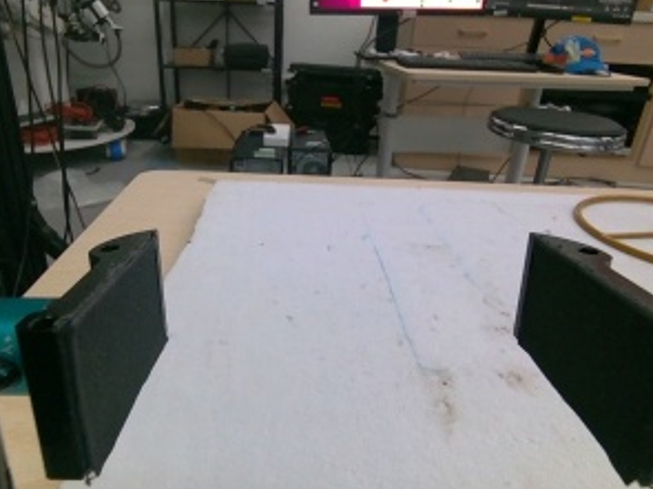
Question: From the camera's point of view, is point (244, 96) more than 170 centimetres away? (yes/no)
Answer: yes

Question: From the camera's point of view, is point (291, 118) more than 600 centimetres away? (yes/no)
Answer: no

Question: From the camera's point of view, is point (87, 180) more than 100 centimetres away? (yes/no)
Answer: yes

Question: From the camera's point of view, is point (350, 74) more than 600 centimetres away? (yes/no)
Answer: no

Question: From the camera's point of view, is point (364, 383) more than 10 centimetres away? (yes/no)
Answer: yes

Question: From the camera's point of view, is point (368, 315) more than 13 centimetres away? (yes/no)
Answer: yes

